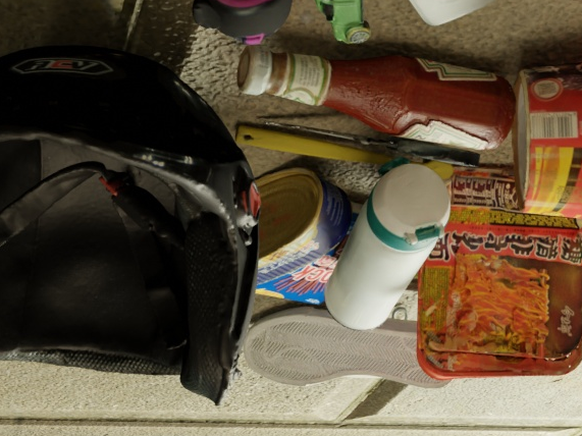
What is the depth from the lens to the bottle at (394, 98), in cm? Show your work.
Opposite edges: (237, 65), (513, 121)
Real size across the view ≈ 20.2 cm
Apparent size = √((513 − 237)² + (121 − 65)²) = 282 px
Focal length ≈ 940 px
Distance = focal length × real size ÷ apparent size = 940 × 20.2 ÷ 282 = 67.3 cm
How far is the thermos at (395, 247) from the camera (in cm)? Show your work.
Opposite edges: (431, 168), (345, 326)
Real size across the view ≈ 15.0 cm
Apparent size = √((431 − 345)² + (326 − 168)²) = 180 px
Distance = focal length × real size ÷ apparent size = 940 × 15.0 ÷ 180 = 78.3 cm
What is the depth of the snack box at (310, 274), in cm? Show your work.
Opposite edges: (257, 286), (351, 228)
Real size across the view ≈ 10.6 cm
Apparent size = √((351 − 257)² + (286 − 228)²) = 110 px
Distance = focal length × real size ÷ apparent size = 940 × 10.6 ÷ 110 = 90.6 cm
